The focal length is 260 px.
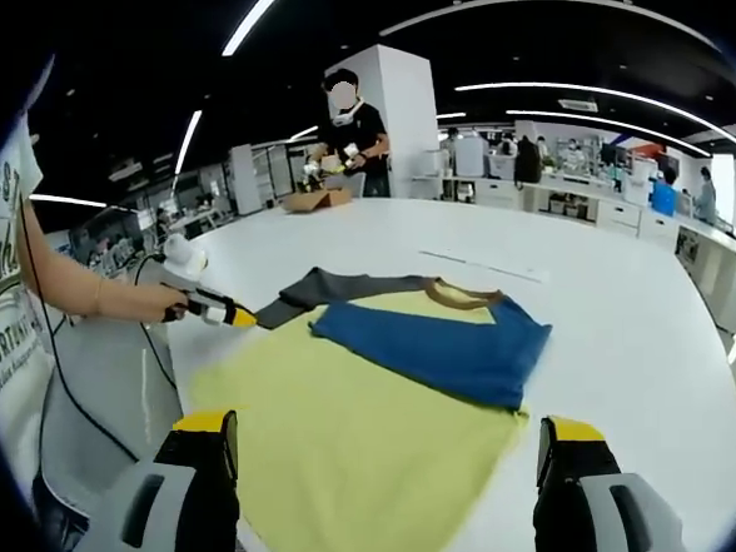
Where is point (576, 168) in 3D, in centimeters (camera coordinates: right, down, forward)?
(392.8, -217.0, 362.4)

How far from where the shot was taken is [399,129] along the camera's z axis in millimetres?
2837

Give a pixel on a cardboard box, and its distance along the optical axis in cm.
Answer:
(318, 199), 135.2 cm

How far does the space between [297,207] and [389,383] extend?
4.338ft

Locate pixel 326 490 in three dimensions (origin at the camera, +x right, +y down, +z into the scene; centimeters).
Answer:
(-3.8, 17.6, 16.6)

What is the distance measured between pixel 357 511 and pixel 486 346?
237 millimetres

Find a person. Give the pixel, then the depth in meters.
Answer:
(348, 127), 1.496 meters

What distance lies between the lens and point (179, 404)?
0.892 feet

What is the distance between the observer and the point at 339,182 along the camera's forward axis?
1.623 metres

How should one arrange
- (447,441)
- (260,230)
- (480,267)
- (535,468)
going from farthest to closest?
(260,230) → (480,267) → (447,441) → (535,468)

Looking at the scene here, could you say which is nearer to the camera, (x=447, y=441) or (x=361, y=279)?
(x=447, y=441)

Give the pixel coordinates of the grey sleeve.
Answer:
[336, 287]

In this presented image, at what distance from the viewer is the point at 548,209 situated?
12.240 ft

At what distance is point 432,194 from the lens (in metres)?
2.858

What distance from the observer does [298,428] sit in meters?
0.229

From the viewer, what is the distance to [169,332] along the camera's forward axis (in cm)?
45.0

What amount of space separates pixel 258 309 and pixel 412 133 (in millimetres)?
3207

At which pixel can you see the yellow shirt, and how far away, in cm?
(348, 446), 20.4 cm

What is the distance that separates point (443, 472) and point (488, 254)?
0.495 m

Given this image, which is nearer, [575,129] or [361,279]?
[361,279]

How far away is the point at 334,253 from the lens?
27.39 inches
